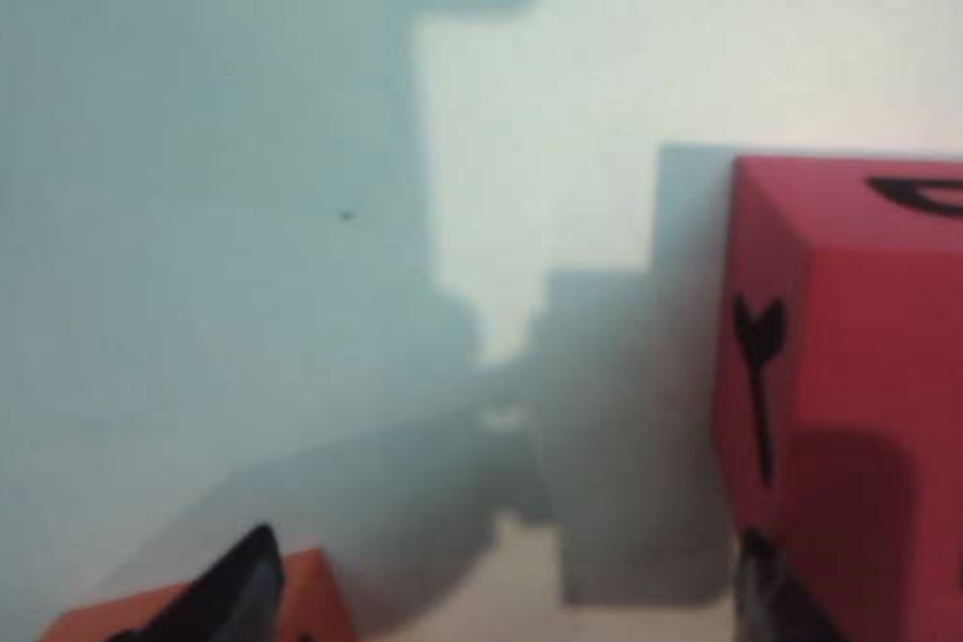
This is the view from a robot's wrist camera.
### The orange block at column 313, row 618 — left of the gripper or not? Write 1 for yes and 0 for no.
1

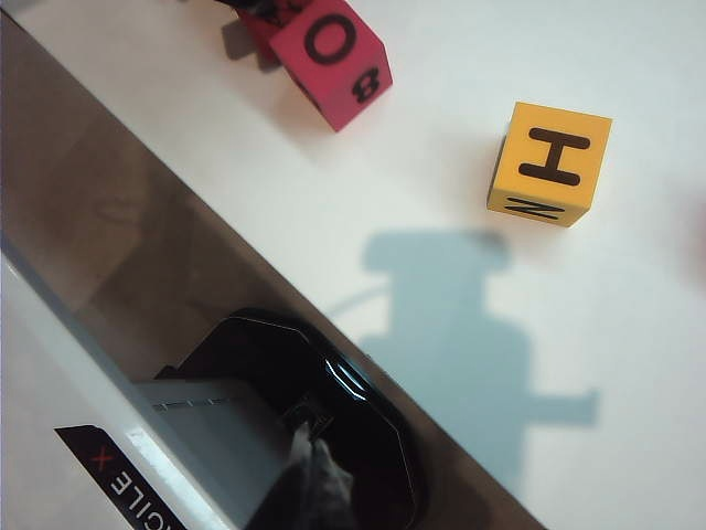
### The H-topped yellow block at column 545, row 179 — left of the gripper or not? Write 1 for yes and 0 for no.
0

